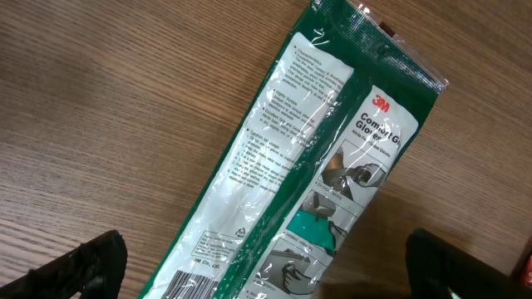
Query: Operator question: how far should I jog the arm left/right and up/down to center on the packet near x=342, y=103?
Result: Right: 5.8 cm, up: 1.5 cm.
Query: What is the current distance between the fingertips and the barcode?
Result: 14.3 cm.
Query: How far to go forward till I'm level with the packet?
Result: 12.7 cm.
